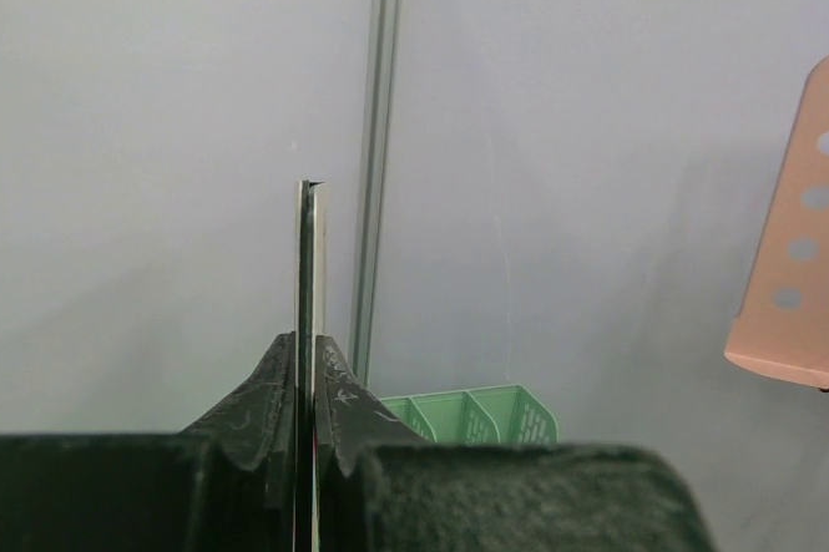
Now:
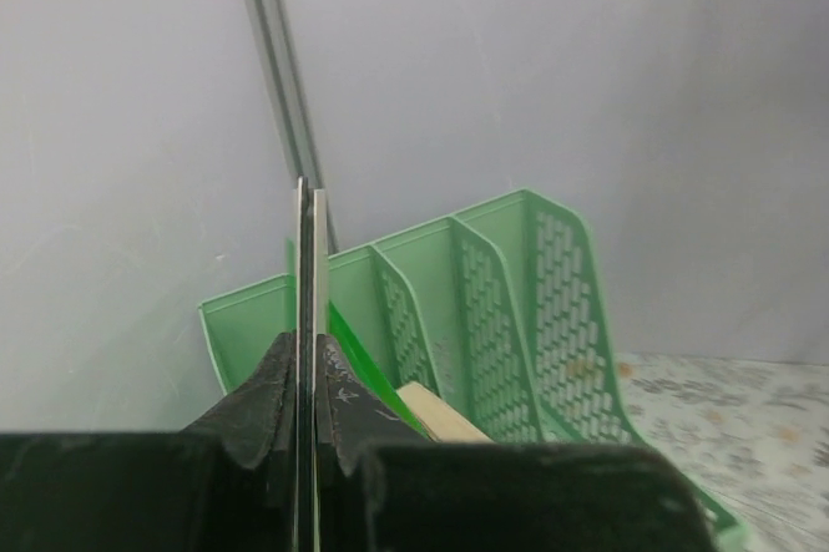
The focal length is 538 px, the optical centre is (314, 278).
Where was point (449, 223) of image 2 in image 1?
[464, 396]
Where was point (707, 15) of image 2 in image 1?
[657, 308]
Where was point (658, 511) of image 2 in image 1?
on the gripper
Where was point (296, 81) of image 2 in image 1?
[375, 261]
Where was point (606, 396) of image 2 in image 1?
hidden
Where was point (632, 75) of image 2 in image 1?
[605, 329]
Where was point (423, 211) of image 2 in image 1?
[440, 374]
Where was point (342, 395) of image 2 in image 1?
on the gripper
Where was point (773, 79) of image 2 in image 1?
[692, 359]
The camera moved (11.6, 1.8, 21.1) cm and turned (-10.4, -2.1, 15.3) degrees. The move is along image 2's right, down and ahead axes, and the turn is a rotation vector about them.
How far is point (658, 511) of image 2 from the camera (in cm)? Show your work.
Match in image 1: it moves with the camera, so can't triangulate
Depth by eye ≈ 3.1 cm
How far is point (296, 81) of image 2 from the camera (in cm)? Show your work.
Match in image 1: (375, 261)
Lens distortion: small
With the camera's turn undone = (375, 261) rotated by (10.4, 2.1, -15.3) degrees = (377, 144)
Parallax in x = 377 − 296 = 81 px
Pixels from centre = 377 − 314 = 63 px
Depth = (focal length × move right − pixels from centre × move ahead) ÷ parallax = (538 × 11.6 − 63 × 21.1) ÷ 81 = (6240.8 − 1329.3) ÷ 81 = 4911.5 ÷ 81 = 60.6 cm
